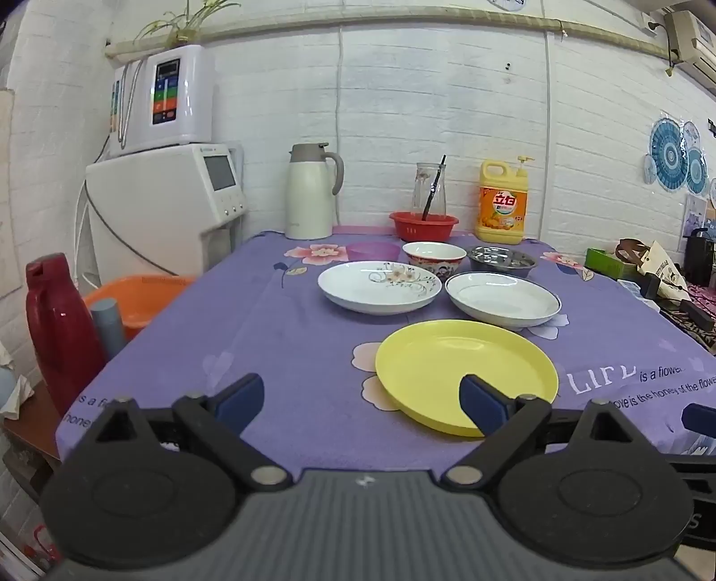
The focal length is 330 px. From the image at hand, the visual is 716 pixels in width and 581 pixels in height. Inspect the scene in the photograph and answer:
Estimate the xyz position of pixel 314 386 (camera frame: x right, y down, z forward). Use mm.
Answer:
(-51, 83, 300)

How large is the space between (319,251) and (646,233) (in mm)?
1265

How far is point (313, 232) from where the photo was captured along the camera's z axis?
33.47 inches

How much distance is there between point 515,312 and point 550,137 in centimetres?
77.0

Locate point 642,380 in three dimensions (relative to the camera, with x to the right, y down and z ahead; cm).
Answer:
(32.0, 9.7, 28.4)

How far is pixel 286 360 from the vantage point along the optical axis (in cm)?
33.4

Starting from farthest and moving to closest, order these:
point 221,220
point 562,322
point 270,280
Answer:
1. point 221,220
2. point 270,280
3. point 562,322

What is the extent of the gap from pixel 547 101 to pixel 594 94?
22.4 centimetres

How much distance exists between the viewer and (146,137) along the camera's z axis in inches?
25.59

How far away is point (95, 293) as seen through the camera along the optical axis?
0.626 m

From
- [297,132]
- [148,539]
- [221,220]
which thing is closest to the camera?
[148,539]

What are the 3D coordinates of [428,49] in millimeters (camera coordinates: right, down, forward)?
(177, -734, 775)

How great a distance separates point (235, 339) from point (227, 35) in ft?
3.124

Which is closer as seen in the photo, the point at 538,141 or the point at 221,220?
the point at 221,220

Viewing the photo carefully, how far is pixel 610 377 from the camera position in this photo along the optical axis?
0.292m

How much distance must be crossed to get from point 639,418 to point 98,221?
118.3 cm

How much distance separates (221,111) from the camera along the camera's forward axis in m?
0.827

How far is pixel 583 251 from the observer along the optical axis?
1017 millimetres

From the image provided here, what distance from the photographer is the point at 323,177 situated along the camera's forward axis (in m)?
0.816

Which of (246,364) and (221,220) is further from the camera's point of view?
(221,220)

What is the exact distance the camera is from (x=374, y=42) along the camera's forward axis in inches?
30.20

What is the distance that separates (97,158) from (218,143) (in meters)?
0.404

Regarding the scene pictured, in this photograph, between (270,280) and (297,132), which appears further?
(297,132)
